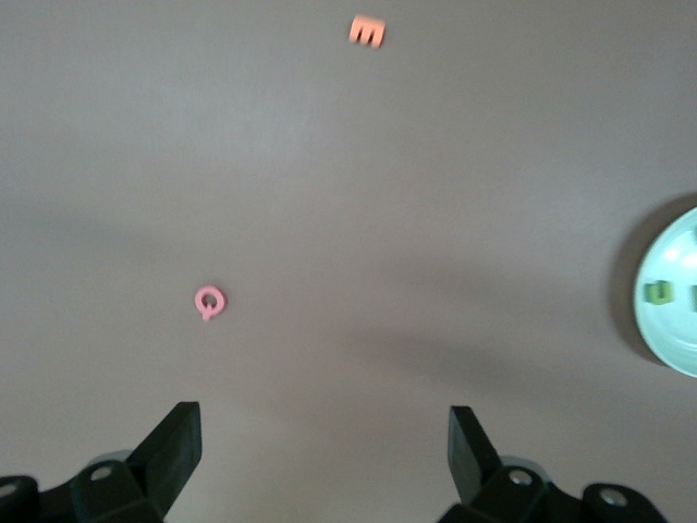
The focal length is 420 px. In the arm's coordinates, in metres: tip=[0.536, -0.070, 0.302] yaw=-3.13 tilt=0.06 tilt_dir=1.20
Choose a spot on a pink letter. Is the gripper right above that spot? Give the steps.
Pink letter: pixel (208, 302)
Going straight down, the gripper lands at: (348, 283)
Error right in the picture: about -0.159 m
Error up in the picture: about -0.020 m
Picture right, in the arm's axes = (cos(yaw), sin(yaw)) = (cos(-3.13), sin(-3.13)) = (-1.000, -0.012)
Picture up, in the arm's axes = (-sin(yaw), cos(yaw)) = (0.012, -1.000)
Move = error right * picture right + error up * picture up = -0.159 * (-1.000, -0.012) + (-0.020) * (0.012, -1.000) = (0.159, 0.022) m
Goal = tip + move = (0.536, -0.070) + (0.159, 0.022) = (0.695, -0.048) m
Distance to move = sqrt(0.159^2 + 0.022^2) = 0.161 m
Lined up (within 0.02 m)? 0.161 >= 0.02, so no
